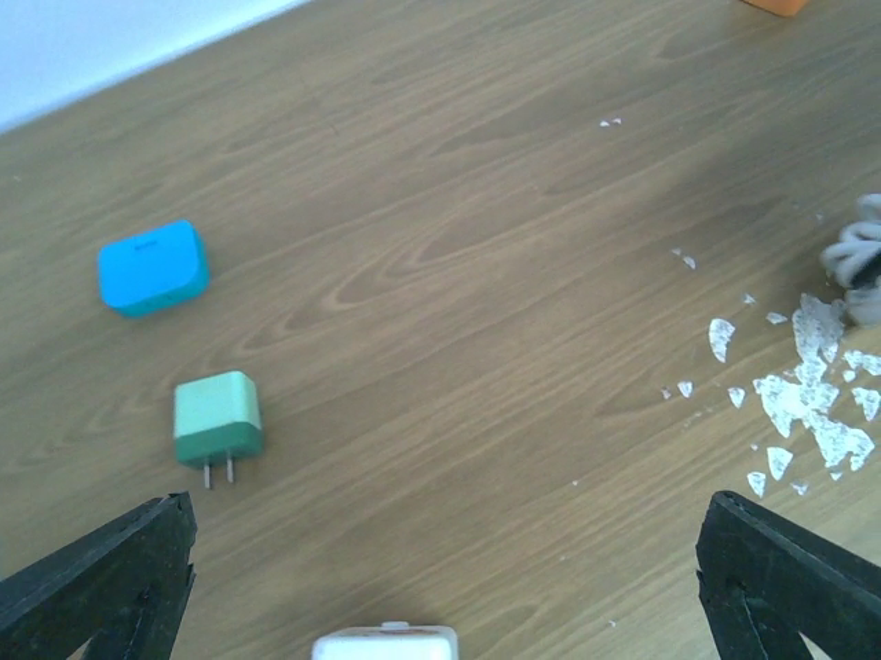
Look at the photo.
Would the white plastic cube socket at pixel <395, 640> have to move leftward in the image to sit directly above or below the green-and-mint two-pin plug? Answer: Yes
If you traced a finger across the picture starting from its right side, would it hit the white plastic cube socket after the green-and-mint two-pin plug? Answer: No
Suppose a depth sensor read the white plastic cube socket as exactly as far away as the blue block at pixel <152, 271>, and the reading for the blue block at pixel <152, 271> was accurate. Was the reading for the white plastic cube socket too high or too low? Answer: Too high
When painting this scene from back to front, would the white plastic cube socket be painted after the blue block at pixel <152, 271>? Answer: Yes
